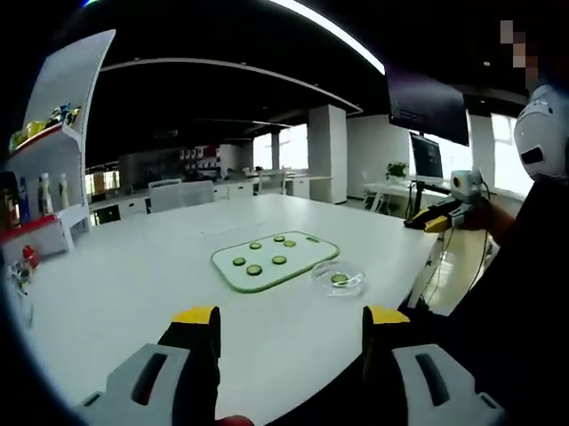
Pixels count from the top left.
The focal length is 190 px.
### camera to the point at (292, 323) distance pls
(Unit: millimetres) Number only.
239

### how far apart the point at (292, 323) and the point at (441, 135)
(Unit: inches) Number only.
42.4

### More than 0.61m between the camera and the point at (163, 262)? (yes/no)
No

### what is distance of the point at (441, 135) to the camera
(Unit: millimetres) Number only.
680

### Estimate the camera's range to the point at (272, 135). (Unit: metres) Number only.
6.072

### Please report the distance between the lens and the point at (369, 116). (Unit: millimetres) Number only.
4522

